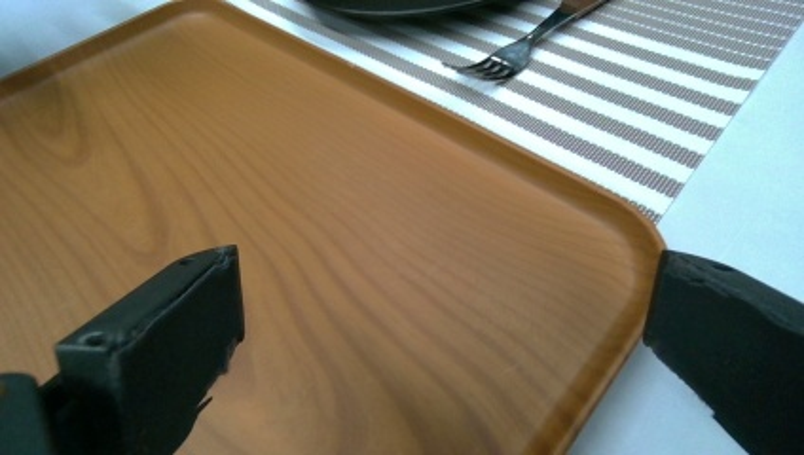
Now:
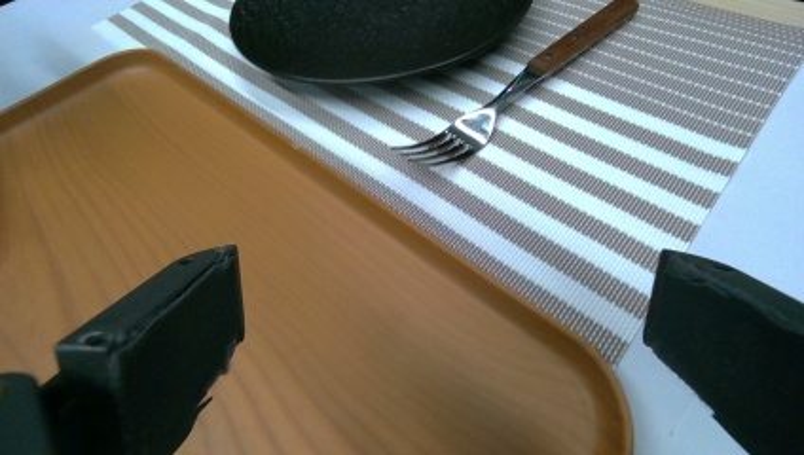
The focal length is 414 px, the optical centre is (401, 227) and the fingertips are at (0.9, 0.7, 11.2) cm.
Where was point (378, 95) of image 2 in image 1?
[420, 34]
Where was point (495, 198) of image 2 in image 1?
[534, 109]
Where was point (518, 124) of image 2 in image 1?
[551, 54]
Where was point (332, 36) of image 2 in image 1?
out of view
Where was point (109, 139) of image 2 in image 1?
[173, 70]
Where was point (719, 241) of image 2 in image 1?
[742, 143]
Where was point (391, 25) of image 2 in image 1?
out of view
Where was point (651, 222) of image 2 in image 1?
[678, 127]
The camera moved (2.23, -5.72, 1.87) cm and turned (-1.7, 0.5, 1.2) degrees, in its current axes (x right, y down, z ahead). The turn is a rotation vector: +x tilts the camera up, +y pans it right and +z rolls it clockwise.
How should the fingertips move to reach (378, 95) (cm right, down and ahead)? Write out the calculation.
Same point in image 1: (420, 34)
Lens distortion: small
Corrected for the turn = (420, 34) rotated by (1.7, -0.5, -1.2) degrees = (412, 19)
Parallax in y = 19 − 95 = -76 px
Pixels from centre = 19 − 227 = -208 px
Depth = (focal length × move down − pixels from centre × move ahead) ÷ parallax = (414 × (-5.72) − (-208) × 1.87) ÷ (-76) = (-2368.08 − (-388.96)) ÷ (-76) = -1979.12 ÷ (-76) = 26.0 cm
Right of the camera = (x − centre x) × depth ÷ focal length = (378 − 401) × 26.0 ÷ 414 = -1.4 cm
Down from the camera = (y − centre y) × depth ÷ focal length = (95 − 227) × 26.0 ÷ 414 = -8.3 cm
From the fingertips = (right, down, depth) − fingertips = (-1.4, -8.3, 26.0) − (0.9, 0.7, 11.2) = (-2.3, -9.0, 14.8) cm
Would the fingertips close on that exact spot? no
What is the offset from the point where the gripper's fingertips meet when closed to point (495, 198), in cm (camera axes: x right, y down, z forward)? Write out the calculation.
Same point in image 1: (534, 109)
Lens distortion: small
Corrected for the turn = (534, 109) rotated by (1.7, -0.5, -1.2) degrees = (529, 93)
Parallax in y = 93 − 198 = -105 px
Pixels from centre = 93 − 227 = -134 px
Depth = (focal length × move down − pixels from centre × move ahead) ÷ parallax = (414 × (-5.72) − (-134) × 1.87) ÷ (-105) = (-2368.08 − (-250.58)) ÷ (-105) = -2117.5 ÷ (-105) = 20.2 cm
Right of the camera = (x − centre x) × depth ÷ focal length = (495 − 401) × 20.2 ÷ 414 = 4.6 cm
Down from the camera = (y − centre y) × depth ÷ focal length = (198 − 227) × 20.2 ÷ 414 = -1.4 cm
From the fingertips = (right, down, depth) − fingertips = (4.6, -1.4, 20.2) − (0.9, 0.7, 11.2) = (3.7, -2.1, 9.0) cm
Would the fingertips close on that exact spot? no
